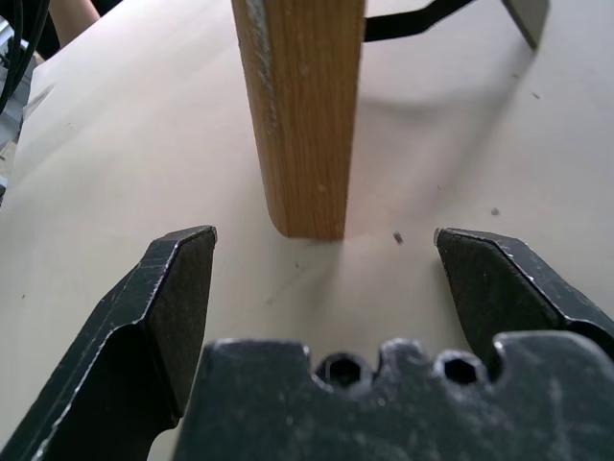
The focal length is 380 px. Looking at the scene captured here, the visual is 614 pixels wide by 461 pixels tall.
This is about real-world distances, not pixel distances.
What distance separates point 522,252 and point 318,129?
0.172 ft

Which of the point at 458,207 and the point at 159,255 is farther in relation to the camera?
the point at 458,207

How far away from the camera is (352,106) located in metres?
0.09

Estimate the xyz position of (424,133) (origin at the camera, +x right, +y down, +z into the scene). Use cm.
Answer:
(4.4, -3.5, 13.6)

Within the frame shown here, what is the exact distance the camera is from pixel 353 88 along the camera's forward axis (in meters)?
0.09

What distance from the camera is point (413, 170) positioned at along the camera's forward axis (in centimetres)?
12.9

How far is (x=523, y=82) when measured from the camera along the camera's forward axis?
13.6cm

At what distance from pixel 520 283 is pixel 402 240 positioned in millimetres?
48

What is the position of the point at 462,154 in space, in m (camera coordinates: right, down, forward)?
(0.054, -0.025, 0.125)

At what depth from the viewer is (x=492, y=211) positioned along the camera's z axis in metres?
0.11

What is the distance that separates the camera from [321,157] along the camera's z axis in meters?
0.10

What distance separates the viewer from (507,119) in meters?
0.13

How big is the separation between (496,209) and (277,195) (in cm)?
6.4

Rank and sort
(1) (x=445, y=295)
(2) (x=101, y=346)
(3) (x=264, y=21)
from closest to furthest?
(2) (x=101, y=346) < (3) (x=264, y=21) < (1) (x=445, y=295)

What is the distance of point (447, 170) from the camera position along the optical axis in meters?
0.12

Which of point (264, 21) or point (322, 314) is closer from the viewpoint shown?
point (264, 21)

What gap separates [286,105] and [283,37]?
0.049 feet

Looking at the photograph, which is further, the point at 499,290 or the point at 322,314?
the point at 322,314

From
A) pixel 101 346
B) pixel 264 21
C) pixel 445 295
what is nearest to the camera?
pixel 101 346

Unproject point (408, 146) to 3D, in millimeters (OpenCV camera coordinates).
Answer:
(38, -30, 135)

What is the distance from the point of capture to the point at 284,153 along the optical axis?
3.87 inches

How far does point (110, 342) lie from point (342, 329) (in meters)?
0.06
